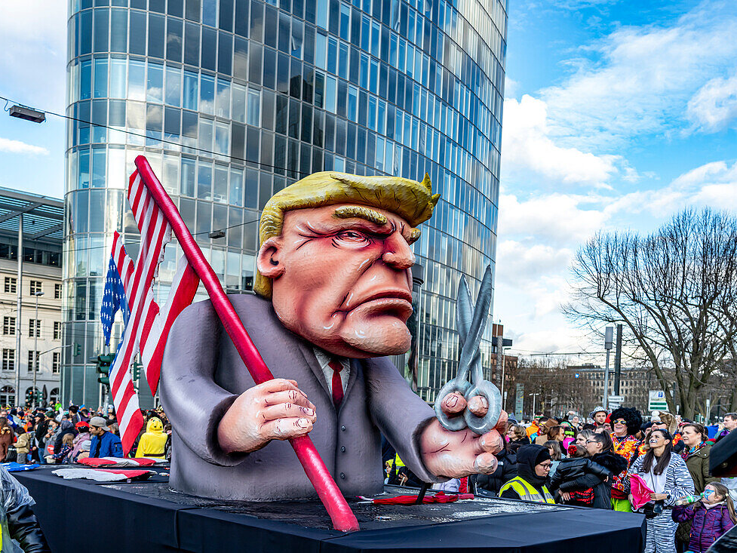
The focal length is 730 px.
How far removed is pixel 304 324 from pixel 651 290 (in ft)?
71.1

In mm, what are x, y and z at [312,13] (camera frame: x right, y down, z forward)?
(-2035, -9587, 26674)

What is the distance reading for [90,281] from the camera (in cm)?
2471

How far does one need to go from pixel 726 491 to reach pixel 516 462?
169 cm

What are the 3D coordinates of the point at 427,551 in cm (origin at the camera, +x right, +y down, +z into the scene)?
(18, 82, 220)

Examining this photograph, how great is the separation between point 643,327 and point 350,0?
1625 centimetres

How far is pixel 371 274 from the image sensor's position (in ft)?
10.5

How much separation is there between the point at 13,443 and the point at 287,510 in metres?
10.7

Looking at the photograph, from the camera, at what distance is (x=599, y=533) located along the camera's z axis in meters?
2.58

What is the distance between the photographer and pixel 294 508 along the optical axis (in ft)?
9.58

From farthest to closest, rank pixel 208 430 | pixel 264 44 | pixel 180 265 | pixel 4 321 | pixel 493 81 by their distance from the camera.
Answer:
1. pixel 4 321
2. pixel 493 81
3. pixel 264 44
4. pixel 180 265
5. pixel 208 430

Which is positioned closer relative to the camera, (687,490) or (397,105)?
(687,490)

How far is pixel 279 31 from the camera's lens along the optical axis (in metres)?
25.6

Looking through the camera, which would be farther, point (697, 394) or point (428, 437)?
point (697, 394)

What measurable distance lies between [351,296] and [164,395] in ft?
3.01

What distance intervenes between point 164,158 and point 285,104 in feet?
16.0

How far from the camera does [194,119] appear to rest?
24021 mm

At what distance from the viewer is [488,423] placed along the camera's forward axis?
2.71 metres

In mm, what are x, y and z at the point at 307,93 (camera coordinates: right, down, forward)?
(-2226, -6671, 26655)

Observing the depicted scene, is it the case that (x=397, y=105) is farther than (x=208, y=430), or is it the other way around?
(x=397, y=105)

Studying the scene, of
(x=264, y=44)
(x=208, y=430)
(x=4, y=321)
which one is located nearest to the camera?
(x=208, y=430)

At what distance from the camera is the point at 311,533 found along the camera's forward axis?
237cm

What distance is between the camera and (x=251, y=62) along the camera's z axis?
25.0 metres
